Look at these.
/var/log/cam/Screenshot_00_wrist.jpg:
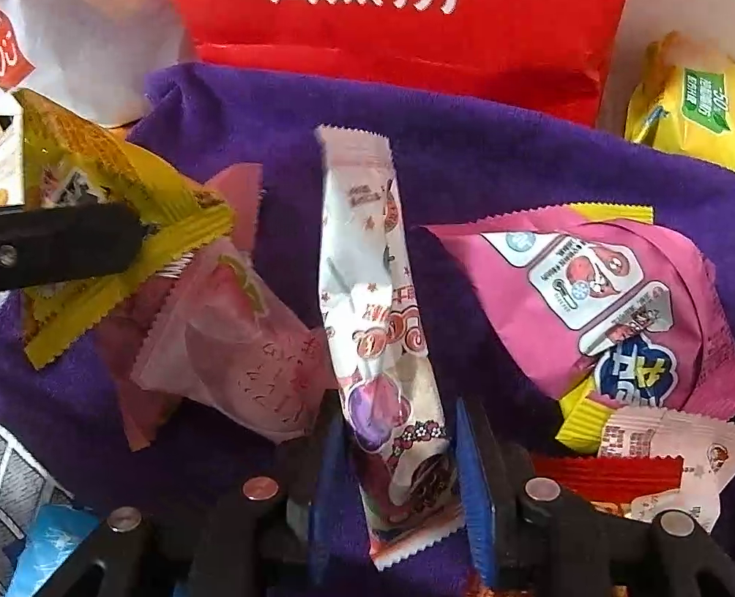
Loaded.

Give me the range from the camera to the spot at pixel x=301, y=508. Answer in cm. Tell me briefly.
Maybe 7 centimetres.
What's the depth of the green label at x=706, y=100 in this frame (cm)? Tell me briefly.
That's 16 centimetres.
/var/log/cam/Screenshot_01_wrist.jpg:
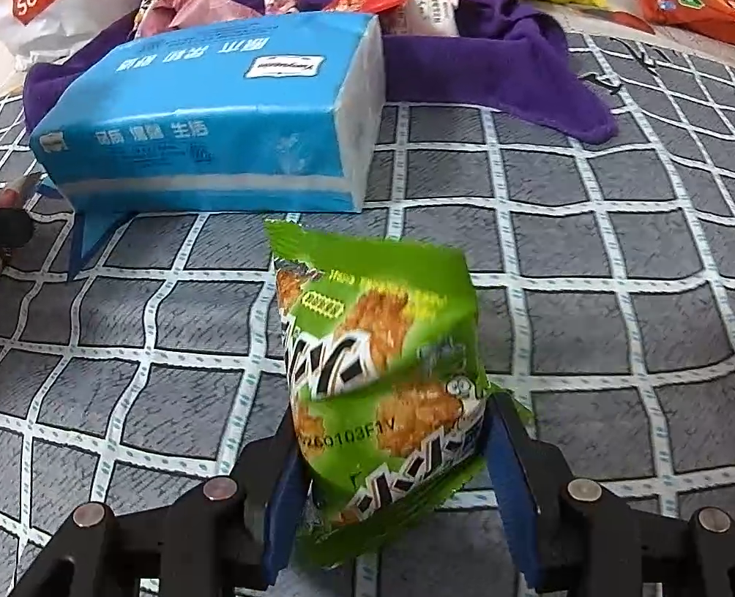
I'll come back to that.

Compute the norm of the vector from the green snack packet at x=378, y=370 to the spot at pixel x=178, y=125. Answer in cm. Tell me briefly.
approx 12 centimetres
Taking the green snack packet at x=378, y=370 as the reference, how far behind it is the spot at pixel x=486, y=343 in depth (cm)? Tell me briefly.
Something like 5 centimetres.
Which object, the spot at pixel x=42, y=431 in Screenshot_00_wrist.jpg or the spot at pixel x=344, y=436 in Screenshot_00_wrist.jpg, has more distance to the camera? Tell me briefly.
The spot at pixel x=42, y=431 in Screenshot_00_wrist.jpg.
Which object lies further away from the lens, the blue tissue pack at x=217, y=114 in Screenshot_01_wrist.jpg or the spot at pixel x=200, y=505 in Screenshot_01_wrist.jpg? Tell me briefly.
The more distant is the blue tissue pack at x=217, y=114 in Screenshot_01_wrist.jpg.
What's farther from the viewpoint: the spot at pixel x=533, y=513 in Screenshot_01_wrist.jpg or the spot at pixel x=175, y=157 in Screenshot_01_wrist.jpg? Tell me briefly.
The spot at pixel x=175, y=157 in Screenshot_01_wrist.jpg, I'd say.
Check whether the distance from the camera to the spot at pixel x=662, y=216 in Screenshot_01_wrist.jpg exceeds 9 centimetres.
yes
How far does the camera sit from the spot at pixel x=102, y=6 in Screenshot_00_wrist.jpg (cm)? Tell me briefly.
20 centimetres or so.
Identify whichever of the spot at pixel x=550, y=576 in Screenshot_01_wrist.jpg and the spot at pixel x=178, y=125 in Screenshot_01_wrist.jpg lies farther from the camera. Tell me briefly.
That's the spot at pixel x=178, y=125 in Screenshot_01_wrist.jpg.
